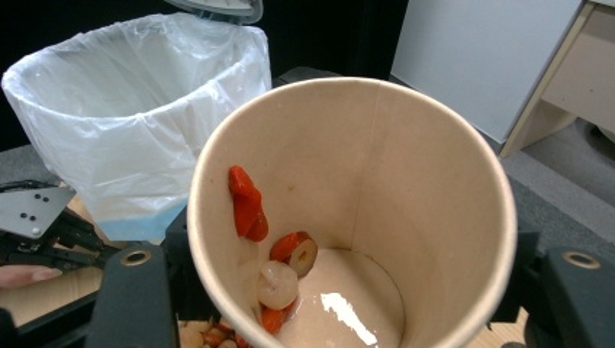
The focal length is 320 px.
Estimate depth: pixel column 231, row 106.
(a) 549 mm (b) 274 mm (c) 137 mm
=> (b) 274 mm
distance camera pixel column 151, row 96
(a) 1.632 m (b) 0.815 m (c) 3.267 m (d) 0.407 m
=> (d) 0.407 m
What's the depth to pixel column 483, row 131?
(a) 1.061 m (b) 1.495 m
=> (b) 1.495 m
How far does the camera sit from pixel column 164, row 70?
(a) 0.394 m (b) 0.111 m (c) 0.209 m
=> (a) 0.394 m
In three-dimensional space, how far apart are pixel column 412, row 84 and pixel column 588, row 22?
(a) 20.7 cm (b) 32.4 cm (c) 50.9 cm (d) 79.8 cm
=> (d) 79.8 cm
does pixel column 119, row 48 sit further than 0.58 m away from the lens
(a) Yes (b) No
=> (b) No
